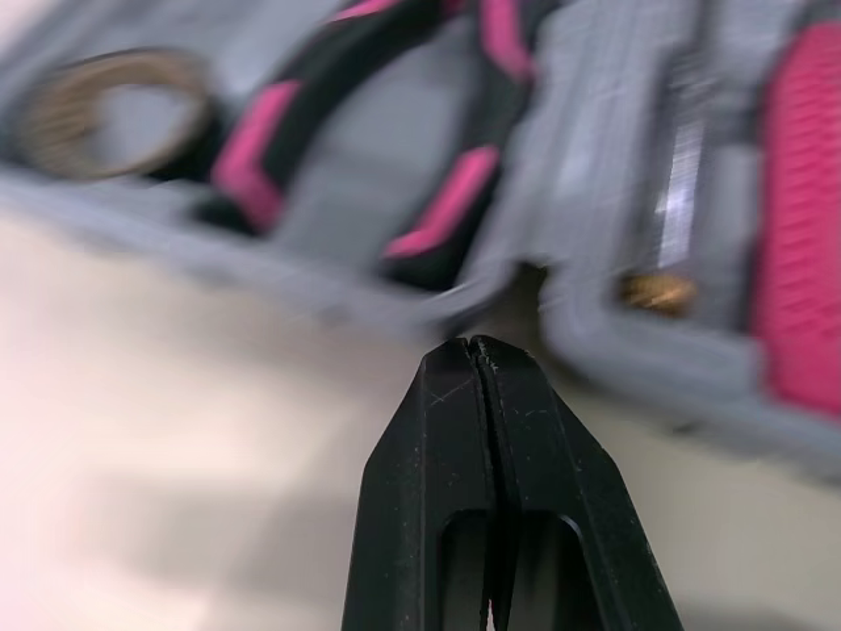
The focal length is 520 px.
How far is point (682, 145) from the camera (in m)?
0.106
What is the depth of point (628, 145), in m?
0.095
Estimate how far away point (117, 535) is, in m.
0.083
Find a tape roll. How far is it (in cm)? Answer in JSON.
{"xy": [59, 115], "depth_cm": 10.7}
